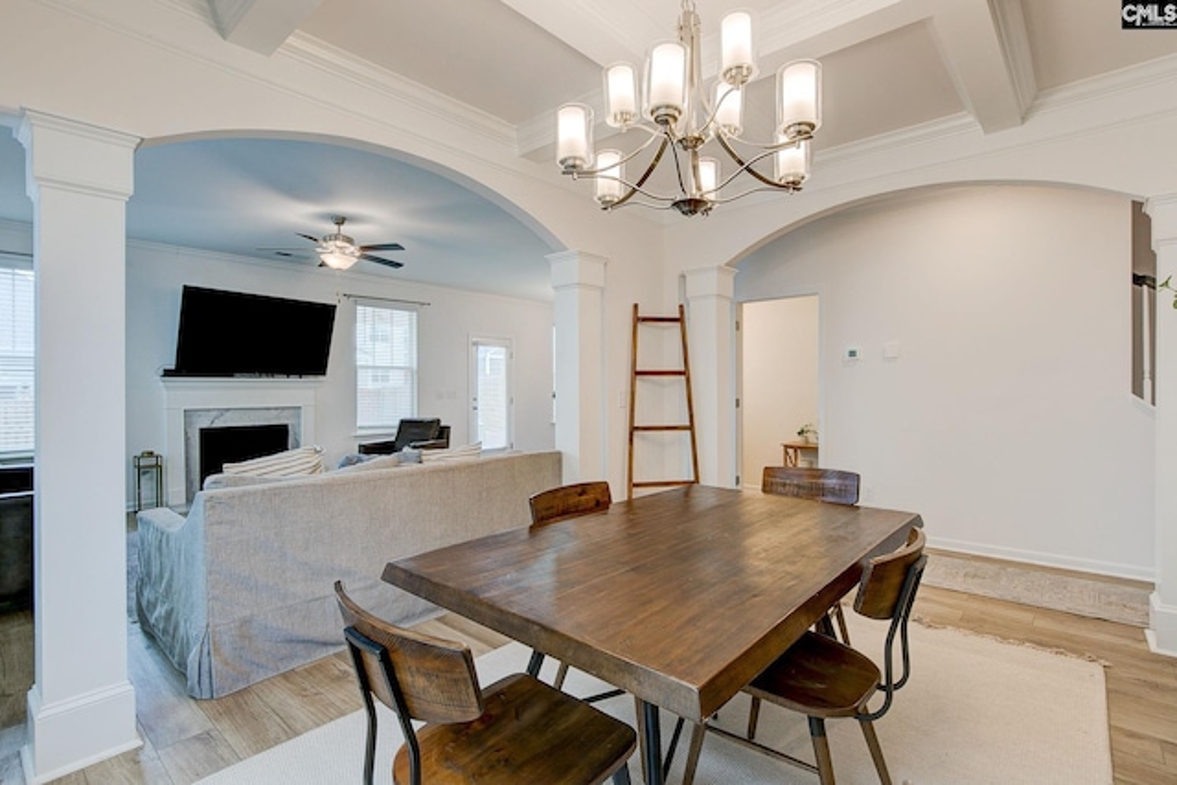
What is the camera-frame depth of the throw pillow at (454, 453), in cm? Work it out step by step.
Edge pixels: (421, 458), (482, 448)
Actual size parallel to the image plane ≈ 36.9 cm
Apparent size = √((482 - 421)² + (458 - 448)²) = 62 px
Focal length ≈ 570 px
Distance from the camera = focal length · actual size / apparent size = 570 · 36.9 / 62 = 339.2 cm
